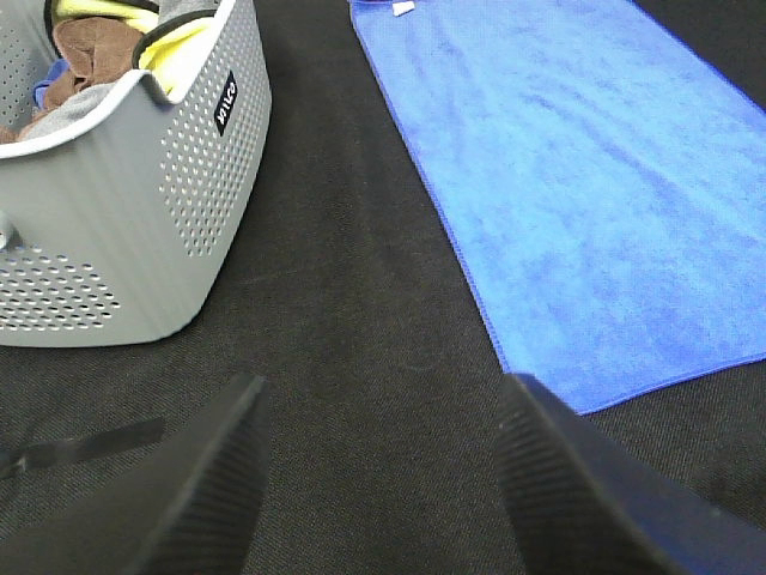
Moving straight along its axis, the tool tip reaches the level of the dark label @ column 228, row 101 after 38 cm.
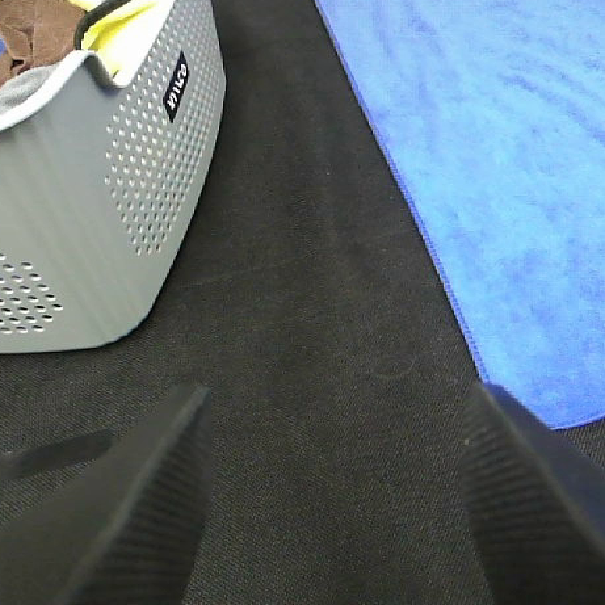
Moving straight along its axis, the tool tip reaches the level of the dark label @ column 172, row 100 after 36 cm.
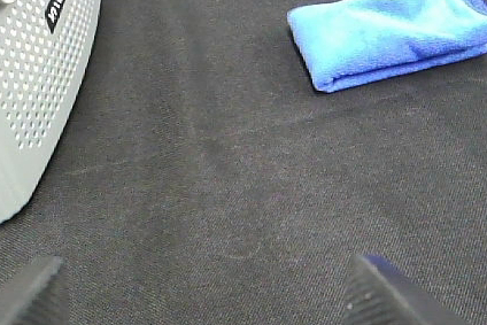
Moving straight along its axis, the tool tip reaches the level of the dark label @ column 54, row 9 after 37 cm.
